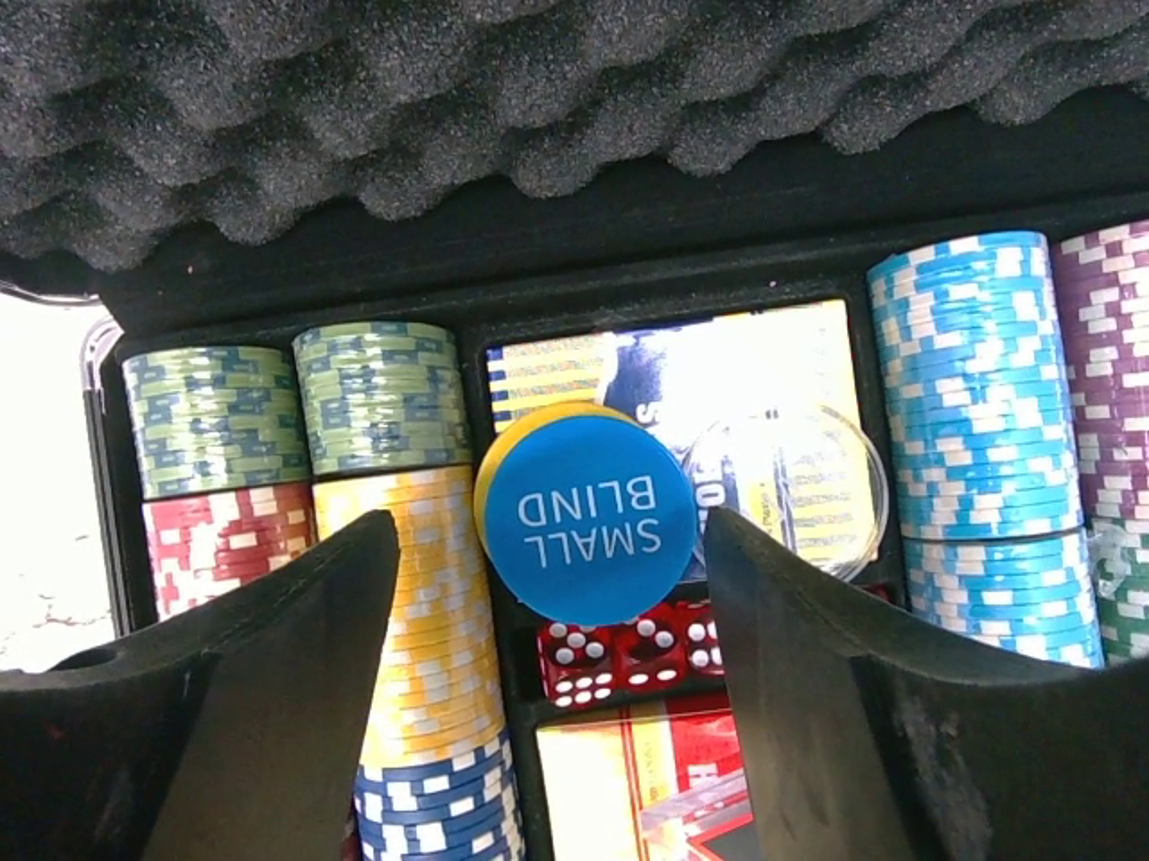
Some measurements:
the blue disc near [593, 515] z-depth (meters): 0.155
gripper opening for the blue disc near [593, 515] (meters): 0.047
